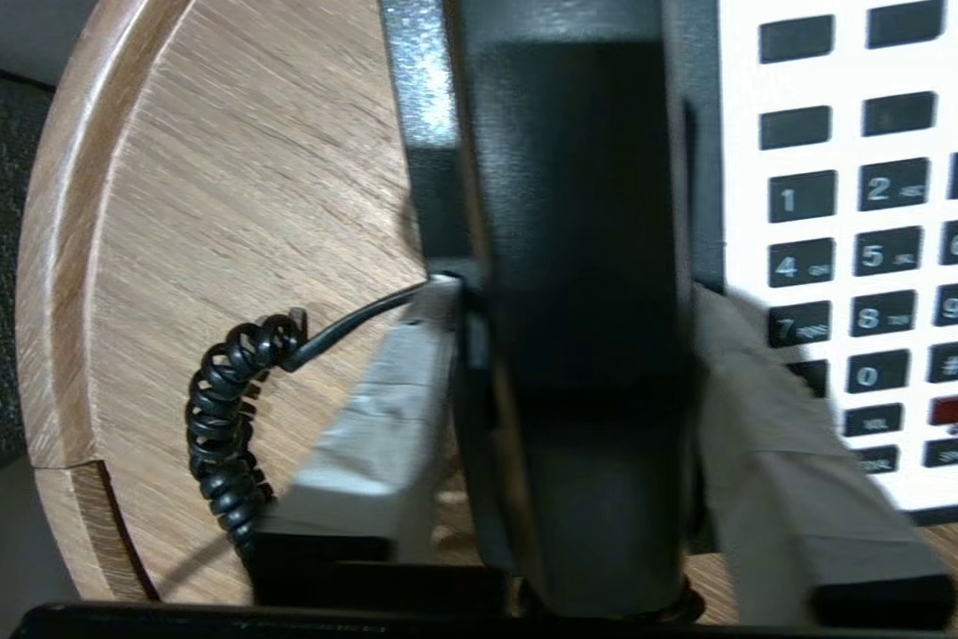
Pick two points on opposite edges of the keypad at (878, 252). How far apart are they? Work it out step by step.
True size ≈ 1.4 cm
Opposite edges: (855, 255), (920, 247)
Size in the image = sqrt((920 - 855)^2 + (255 - 247)^2) = 65 px
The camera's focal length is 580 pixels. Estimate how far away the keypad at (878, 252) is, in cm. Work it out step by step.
Depth = focal length * true size / size in the image = 580 * 1.4 / 65 = 12.5 cm
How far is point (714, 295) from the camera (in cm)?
13.1
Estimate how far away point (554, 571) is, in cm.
13.2
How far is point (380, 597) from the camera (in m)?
0.071
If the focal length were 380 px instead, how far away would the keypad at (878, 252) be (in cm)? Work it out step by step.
Depth = focal length * true size / size in the image = 380 * 1.4 / 65 = 8.2 cm
